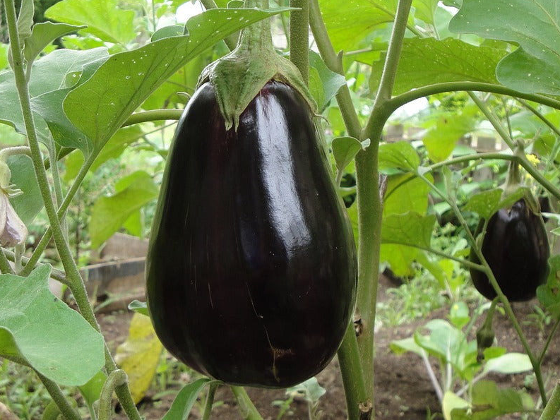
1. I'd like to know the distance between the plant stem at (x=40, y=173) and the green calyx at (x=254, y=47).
Close to 12.7 centimeters.
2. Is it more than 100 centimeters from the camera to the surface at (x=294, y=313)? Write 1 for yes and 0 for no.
0
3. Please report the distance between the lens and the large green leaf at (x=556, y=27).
Looks like 51.3 centimeters.
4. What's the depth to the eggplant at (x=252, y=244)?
Its depth is about 43.8 centimeters.
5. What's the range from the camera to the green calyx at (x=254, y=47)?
Close to 48.4 centimeters.
